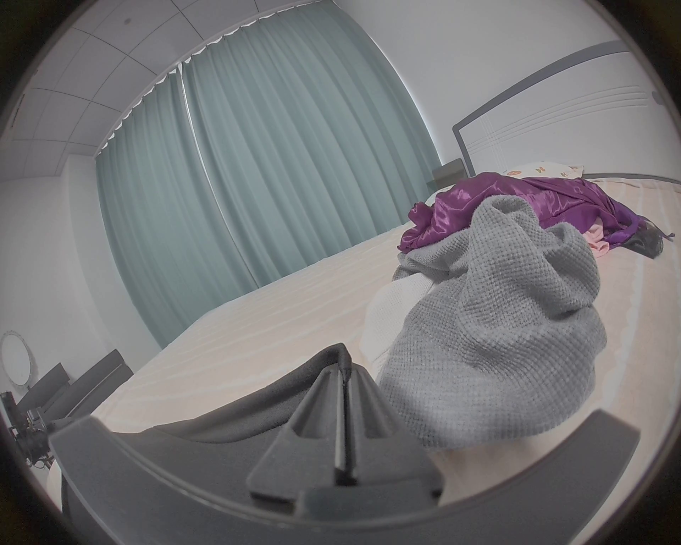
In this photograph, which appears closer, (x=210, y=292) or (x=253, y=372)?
(x=253, y=372)

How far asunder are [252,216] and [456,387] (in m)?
1.441

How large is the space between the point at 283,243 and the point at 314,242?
0.228 meters

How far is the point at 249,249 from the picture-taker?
4.252 ft

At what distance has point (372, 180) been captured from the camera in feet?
4.067

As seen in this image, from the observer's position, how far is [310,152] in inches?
45.52

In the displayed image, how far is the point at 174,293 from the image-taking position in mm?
1378

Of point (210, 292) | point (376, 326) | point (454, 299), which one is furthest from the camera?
point (210, 292)

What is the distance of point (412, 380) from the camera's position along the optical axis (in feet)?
0.334

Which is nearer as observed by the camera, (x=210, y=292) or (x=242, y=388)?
(x=242, y=388)

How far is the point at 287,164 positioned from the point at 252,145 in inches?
12.69

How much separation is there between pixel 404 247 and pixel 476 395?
226mm

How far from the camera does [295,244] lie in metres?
1.305

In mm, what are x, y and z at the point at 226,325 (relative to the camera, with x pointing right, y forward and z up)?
(-403, 576, -188)

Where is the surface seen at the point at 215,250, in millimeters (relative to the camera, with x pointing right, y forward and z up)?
(-994, 1288, 173)

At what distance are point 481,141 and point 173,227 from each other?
232.4cm

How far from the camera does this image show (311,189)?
1.221 m

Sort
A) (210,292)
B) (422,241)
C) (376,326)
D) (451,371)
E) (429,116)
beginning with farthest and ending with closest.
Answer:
(210,292), (429,116), (422,241), (376,326), (451,371)

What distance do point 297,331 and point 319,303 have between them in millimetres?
98

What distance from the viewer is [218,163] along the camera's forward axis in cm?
112.2

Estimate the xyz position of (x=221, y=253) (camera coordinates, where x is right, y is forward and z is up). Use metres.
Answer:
(-0.938, 1.296, 0.147)

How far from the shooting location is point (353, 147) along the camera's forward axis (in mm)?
1170

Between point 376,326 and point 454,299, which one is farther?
point 376,326
